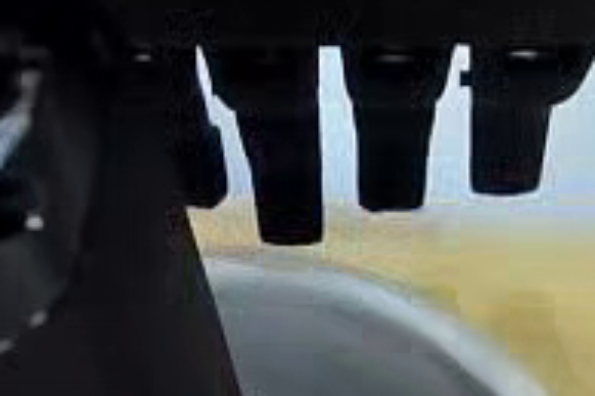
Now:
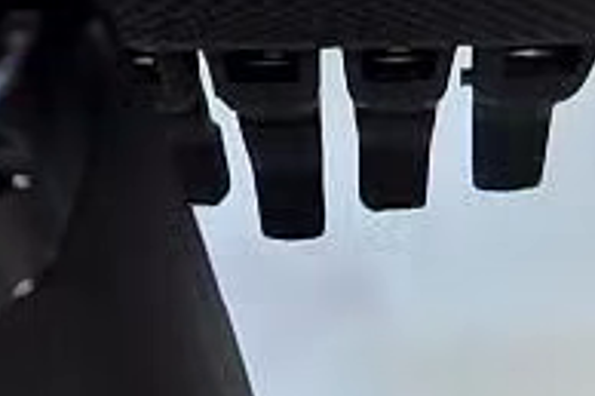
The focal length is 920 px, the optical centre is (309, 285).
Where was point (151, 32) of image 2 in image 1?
on the gripper
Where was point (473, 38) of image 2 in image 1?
on the gripper
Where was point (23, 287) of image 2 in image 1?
on the gripper
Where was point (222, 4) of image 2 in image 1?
on the gripper
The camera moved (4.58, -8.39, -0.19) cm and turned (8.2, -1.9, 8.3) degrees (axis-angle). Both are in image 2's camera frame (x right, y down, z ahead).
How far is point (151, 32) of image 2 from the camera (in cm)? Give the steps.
In image 1: it moves with the camera, so can't triangulate
Estimated depth ≈ 7.0 cm
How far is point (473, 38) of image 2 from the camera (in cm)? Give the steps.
In image 1: it moves with the camera, so can't triangulate
Estimated depth ≈ 7.6 cm
